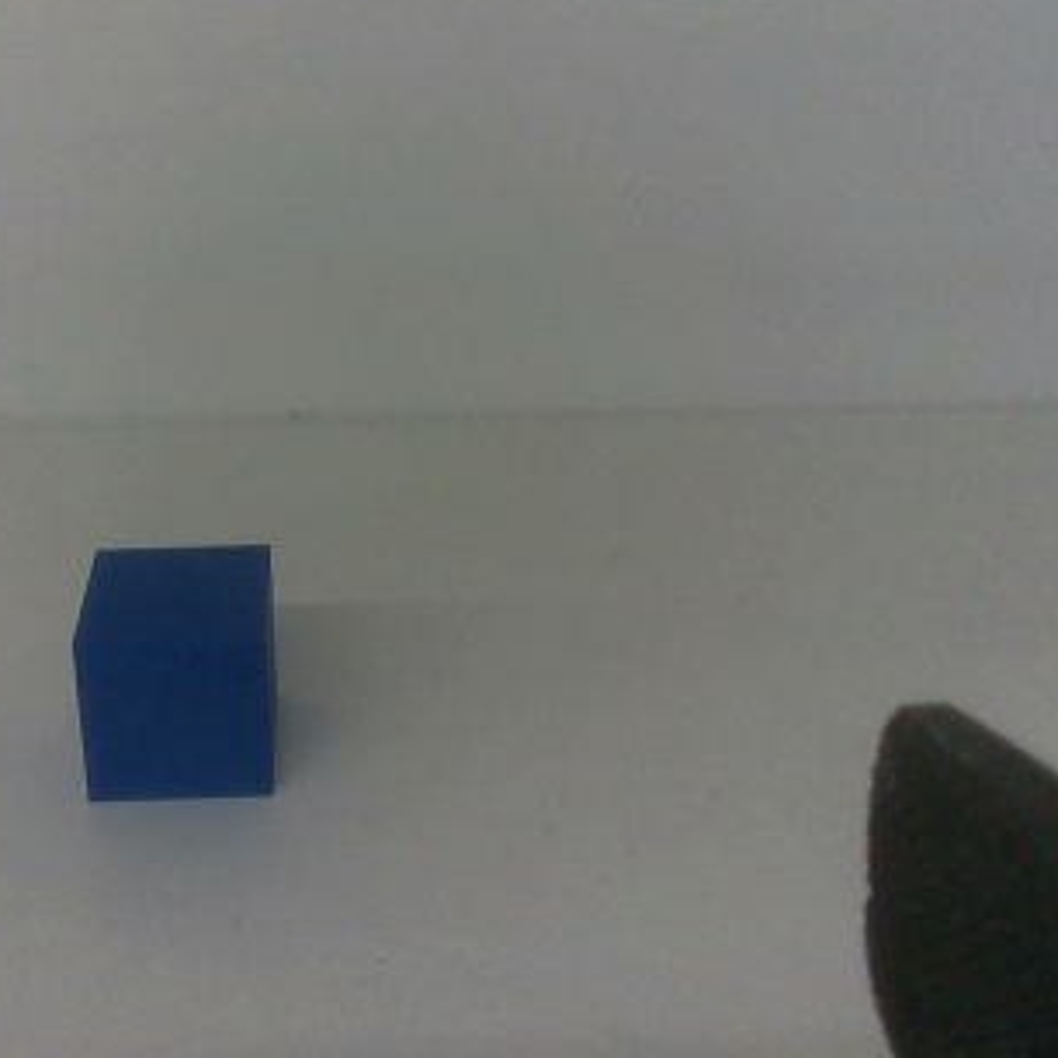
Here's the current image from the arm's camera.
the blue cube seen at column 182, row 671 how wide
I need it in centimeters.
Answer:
5.2 cm
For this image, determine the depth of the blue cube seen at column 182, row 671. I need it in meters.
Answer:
0.407 m
